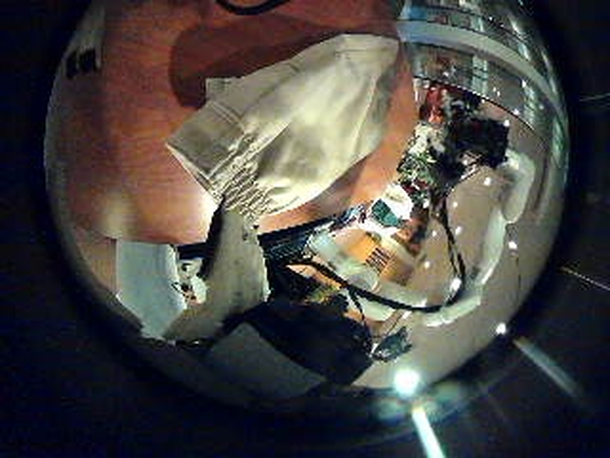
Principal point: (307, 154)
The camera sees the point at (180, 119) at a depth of 11.4 centimetres.
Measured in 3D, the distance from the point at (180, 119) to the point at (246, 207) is 11.3 centimetres.
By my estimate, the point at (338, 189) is 40.0 centimetres from the camera.
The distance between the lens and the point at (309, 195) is 19.9 centimetres.
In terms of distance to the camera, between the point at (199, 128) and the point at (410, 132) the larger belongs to the point at (410, 132).
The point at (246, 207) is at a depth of 11.4 centimetres.
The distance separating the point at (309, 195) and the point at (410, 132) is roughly 87.6 centimetres.
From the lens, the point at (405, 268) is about 366.6 centimetres away.
